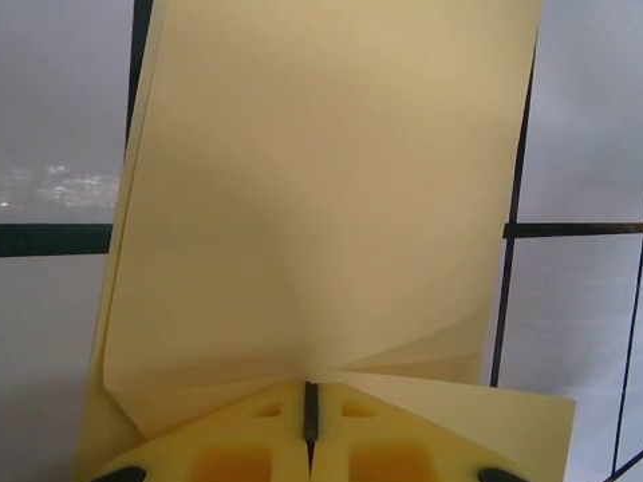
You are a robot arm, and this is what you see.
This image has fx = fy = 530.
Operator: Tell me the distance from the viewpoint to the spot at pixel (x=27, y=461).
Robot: Approximately 0.067 metres
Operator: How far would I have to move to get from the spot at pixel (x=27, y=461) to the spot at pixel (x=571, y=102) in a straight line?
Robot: Approximately 0.152 metres
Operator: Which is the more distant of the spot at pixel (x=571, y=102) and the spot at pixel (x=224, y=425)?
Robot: The spot at pixel (x=571, y=102)
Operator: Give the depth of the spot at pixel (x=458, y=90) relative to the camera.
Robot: Approximately 0.114 metres
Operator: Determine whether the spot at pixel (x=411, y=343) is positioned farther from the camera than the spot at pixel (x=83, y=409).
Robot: Yep
